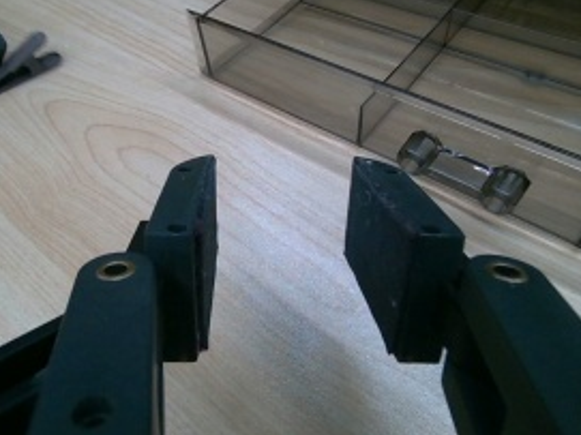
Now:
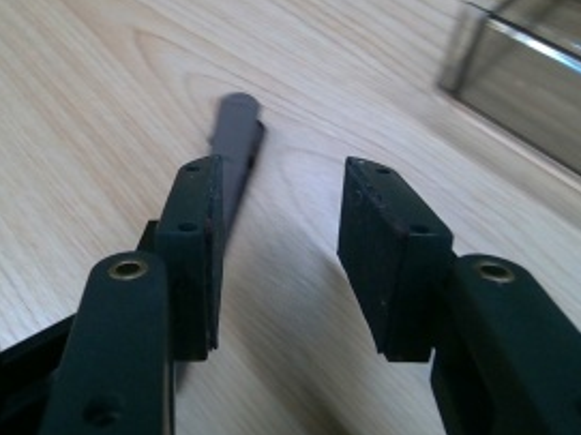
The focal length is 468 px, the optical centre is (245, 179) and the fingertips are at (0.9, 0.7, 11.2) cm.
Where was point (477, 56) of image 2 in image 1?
[207, 45]
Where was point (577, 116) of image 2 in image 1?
[293, 80]
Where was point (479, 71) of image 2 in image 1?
[222, 57]
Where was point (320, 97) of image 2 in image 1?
[121, 91]
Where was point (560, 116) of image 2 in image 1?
[279, 80]
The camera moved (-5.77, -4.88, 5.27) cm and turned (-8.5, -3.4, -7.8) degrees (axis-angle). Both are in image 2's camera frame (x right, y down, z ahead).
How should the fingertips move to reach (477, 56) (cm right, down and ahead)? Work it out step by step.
Match in image 1: (207, 45)
Lens distortion: small
With the camera's turn undone = (207, 45) rotated by (8.5, 3.4, 7.8) degrees = (258, -36)
Parallax in x = 258 − 477 = -219 px
Pixels from centre = 258 − 245 = 13 px
Depth = (focal length × move right − pixels from centre × move ahead) ÷ parallax = (468 × (-5.77) − 13 × 5.27) ÷ (-219) = (-2700.36 − 68.51) ÷ (-219) = -2768.87 ÷ (-219) = 12.6 cm
Right of the camera = (x − centre x) × depth ÷ focal length = (477 − 245) × 12.6 ÷ 468 = 6.2 cm
Down from the camera = (y − centre y) × depth ÷ focal length = (56 − 179) × 12.6 ÷ 468 = -3.3 cm
From the fingertips = (right, down, depth) − fingertips = (6.2, -3.3, 12.6) − (0.9, 0.7, 11.2) = (5.3, -4.0, 1.4) cm
Between the fingers? no
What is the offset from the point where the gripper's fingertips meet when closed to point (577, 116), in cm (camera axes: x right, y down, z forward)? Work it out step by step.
Match in image 1: (293, 80)
Lens distortion: small
With the camera's turn undone = (293, 80) rotated by (8.5, 3.4, 7.8) degrees = (343, 13)
Parallax in x = 343 − 577 = -234 px
Pixels from centre = 343 − 245 = 98 px
Depth = (focal length × move right − pixels from centre × move ahead) ÷ parallax = (468 × (-5.77) − 98 × 5.27) ÷ (-234) = (-2700.36 − 516.46) ÷ (-234) = -3216.82 ÷ (-234) = 13.7 cm
Right of the camera = (x − centre x) × depth ÷ focal length = (577 − 245) × 13.7 ÷ 468 = 9.7 cm
Down from the camera = (y − centre y) × depth ÷ focal length = (116 − 179) × 13.7 ÷ 468 = -1.8 cm
From the fingertips = (right, down, depth) − fingertips = (9.7, -1.8, 13.7) − (0.9, 0.7, 11.2) = (8.8, -2.5, 2.5) cm
Between the fingers? no
